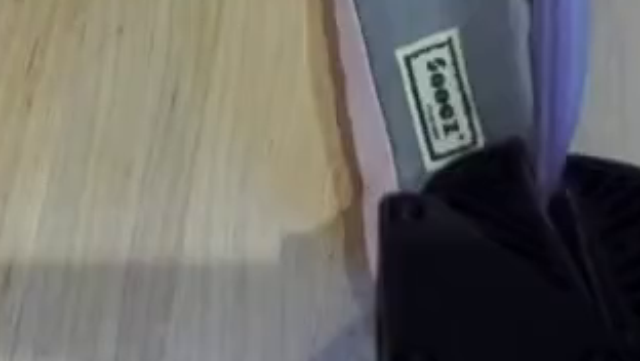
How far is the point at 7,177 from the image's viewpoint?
9.92 inches

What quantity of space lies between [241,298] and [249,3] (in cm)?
10.8

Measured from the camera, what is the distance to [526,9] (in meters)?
0.196

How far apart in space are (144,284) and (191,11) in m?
0.099

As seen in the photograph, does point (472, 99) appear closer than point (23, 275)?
Yes

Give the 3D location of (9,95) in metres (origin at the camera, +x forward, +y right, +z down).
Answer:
(0.258, -0.105, -0.029)

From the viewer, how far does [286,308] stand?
0.840 ft

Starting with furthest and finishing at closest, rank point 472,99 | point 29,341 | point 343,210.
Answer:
point 343,210, point 29,341, point 472,99

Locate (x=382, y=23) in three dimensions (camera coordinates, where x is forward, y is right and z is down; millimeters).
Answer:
(220, 19, -47)

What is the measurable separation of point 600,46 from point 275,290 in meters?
0.165

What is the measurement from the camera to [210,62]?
0.889ft

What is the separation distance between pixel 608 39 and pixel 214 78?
161mm

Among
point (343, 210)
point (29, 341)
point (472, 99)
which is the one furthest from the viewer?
point (343, 210)

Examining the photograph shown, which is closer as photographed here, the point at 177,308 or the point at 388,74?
the point at 388,74

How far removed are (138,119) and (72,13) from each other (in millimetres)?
46

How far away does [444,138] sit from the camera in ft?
0.690

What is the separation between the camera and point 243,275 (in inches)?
10.09

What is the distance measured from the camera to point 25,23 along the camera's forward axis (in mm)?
264

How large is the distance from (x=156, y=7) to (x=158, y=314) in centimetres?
10.9

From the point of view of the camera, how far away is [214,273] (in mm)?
255

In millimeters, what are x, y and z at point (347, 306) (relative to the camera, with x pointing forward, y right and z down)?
(259, 10, 43)

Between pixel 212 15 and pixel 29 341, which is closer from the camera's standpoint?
pixel 29 341

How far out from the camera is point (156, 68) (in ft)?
0.877
